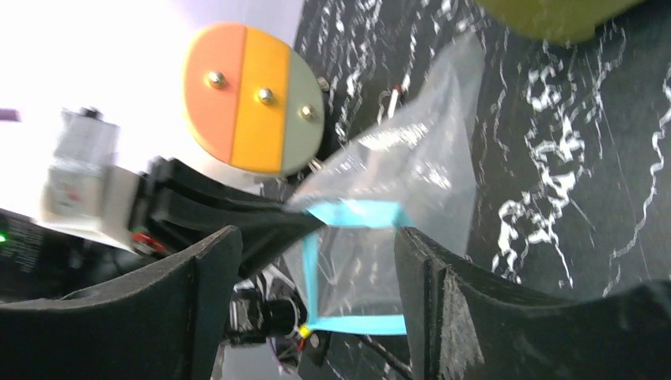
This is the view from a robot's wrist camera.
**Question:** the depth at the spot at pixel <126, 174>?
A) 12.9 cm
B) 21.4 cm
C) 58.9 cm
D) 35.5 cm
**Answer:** B)

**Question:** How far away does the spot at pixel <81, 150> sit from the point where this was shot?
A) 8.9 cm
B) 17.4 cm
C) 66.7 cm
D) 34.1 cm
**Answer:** B)

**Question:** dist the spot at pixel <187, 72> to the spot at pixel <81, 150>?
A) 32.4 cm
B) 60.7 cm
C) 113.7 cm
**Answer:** A)

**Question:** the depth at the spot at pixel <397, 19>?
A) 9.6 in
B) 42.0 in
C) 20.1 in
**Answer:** C)

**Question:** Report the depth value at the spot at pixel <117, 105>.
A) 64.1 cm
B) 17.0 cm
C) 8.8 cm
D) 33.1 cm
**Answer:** A)

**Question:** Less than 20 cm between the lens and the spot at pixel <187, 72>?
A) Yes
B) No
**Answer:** B)

